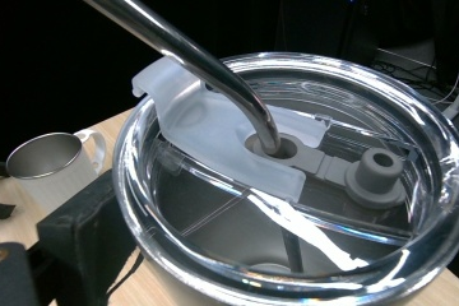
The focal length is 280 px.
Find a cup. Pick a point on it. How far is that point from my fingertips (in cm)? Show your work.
Where the fingertips would meet: pixel (276, 169), depth: about 11.2 cm
Cup: pixel (47, 153), depth: about 39.3 cm
Forward = object depth - fingertip depth = 39.3 - 11.2 = 28.1 cm
Right of the fingertips: about -30.4 cm
Down from the fingertips: about -0.5 cm
Distance = sqrt(forward^2 + right^2 + down^2) = sqrt(28.1^2 + (-30.4)^2 + (-0.5)^2) = 41.4 cm
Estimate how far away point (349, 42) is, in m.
1.610
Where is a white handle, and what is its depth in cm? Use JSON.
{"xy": [84, 134], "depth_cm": 41.2}
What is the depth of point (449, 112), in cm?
166.6
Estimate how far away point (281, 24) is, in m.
1.577
